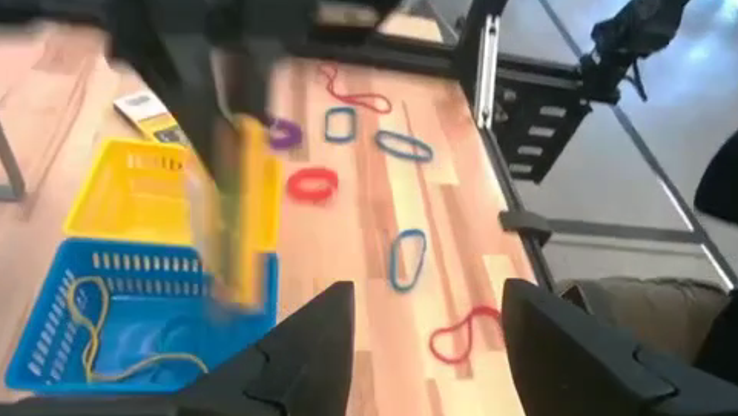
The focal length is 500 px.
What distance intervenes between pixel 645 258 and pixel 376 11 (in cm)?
194.6

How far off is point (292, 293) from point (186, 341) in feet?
0.31

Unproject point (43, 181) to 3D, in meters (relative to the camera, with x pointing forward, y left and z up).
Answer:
(0.464, 0.297, 0.024)

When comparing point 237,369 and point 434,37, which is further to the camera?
point 434,37

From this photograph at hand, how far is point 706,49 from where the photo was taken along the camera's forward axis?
11.666 ft

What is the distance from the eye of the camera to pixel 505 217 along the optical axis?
0.56 metres

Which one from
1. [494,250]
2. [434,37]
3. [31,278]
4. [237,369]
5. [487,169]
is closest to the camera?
[237,369]

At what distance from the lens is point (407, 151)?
61.0 cm

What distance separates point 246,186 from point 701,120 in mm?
3273

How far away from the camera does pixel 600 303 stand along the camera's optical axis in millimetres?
434

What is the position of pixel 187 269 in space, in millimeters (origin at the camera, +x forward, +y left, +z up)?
(392, 140, -48)

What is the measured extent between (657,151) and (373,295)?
244.8cm

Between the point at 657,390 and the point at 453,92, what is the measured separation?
70.3 cm

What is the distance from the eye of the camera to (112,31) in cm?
19.1

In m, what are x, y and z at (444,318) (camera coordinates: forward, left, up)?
(0.453, -0.070, -0.102)

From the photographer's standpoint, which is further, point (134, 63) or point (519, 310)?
point (134, 63)

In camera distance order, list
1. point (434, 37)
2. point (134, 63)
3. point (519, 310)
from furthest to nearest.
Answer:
1. point (434, 37)
2. point (134, 63)
3. point (519, 310)

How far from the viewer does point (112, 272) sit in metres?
0.38

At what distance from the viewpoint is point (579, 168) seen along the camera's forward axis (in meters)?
2.17

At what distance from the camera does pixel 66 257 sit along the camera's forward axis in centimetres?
35.6

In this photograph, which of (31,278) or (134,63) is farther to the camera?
(31,278)

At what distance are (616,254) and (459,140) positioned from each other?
1461mm

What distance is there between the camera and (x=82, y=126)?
521 mm
